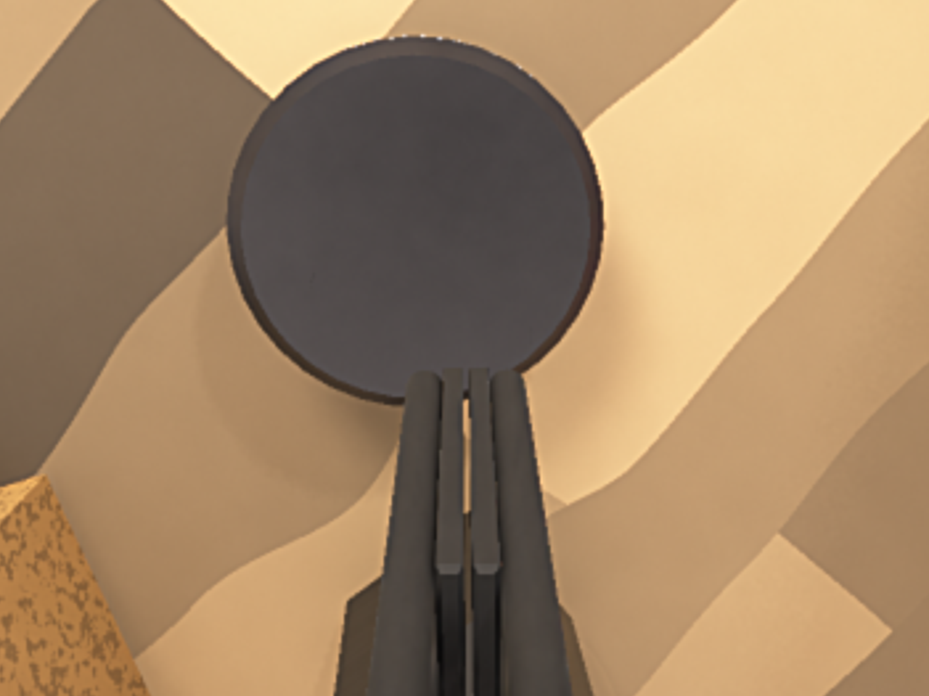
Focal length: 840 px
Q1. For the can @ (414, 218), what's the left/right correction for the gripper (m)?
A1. From here, 0.011 m left.

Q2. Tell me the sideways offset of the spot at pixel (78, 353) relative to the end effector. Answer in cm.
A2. 10.3 cm left or so.

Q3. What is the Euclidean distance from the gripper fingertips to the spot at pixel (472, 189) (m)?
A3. I estimate 0.092 m.

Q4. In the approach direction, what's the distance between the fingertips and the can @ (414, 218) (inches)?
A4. 3.6 in ahead.

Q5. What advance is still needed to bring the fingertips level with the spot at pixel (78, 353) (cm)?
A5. 11.7 cm ahead.

